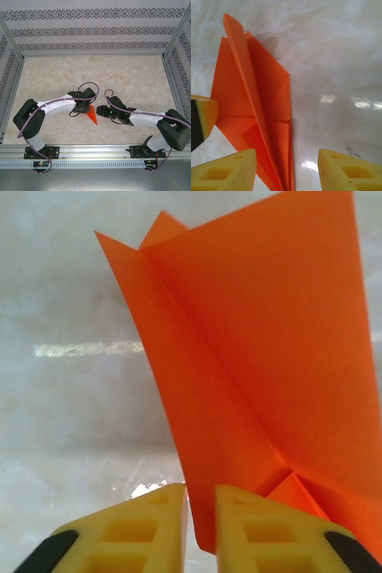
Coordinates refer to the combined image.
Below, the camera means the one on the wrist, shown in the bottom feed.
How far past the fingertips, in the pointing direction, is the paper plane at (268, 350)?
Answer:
4 centimetres
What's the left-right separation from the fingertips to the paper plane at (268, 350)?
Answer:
Right: 2 centimetres
